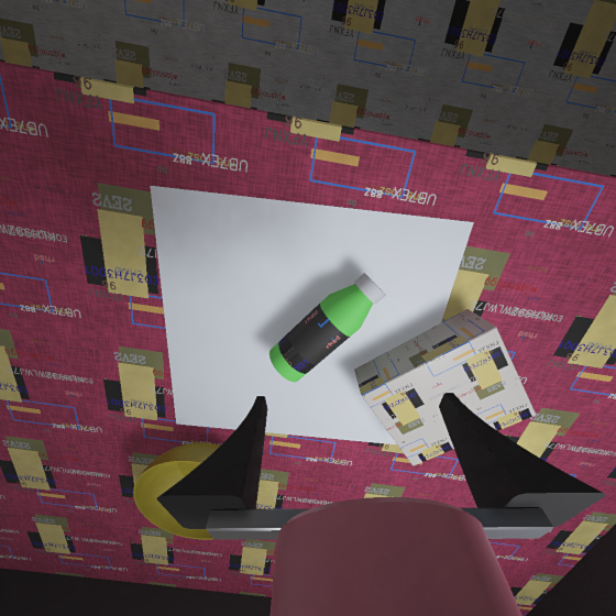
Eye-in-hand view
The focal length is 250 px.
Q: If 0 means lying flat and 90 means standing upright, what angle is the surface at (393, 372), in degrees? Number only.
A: 89
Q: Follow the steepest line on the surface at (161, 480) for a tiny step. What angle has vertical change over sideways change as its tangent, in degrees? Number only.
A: 51
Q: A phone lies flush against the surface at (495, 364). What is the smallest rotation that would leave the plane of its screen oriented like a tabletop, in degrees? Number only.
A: 0
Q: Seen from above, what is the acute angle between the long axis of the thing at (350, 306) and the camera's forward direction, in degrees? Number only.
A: 42
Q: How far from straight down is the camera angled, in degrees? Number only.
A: 21
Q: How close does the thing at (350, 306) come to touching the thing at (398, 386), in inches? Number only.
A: 2
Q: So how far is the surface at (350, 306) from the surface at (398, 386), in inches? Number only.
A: 4
